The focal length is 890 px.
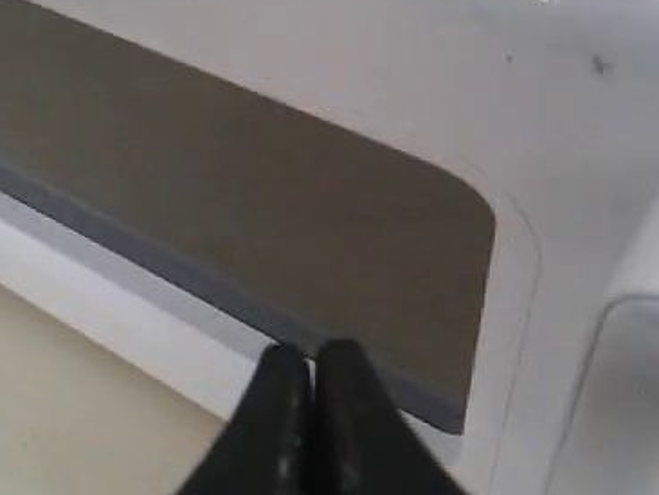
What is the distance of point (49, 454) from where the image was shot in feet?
1.216

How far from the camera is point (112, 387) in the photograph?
38.9 cm

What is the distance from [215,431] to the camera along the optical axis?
0.374m

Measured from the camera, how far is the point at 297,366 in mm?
109

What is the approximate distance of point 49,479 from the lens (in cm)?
36.4

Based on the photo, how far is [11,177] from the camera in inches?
14.05

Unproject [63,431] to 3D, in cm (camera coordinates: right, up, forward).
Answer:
(-11.1, -7.6, 37.7)

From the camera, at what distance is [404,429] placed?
0.307 ft

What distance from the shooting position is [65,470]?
1.200 ft

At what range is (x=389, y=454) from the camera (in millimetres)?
89
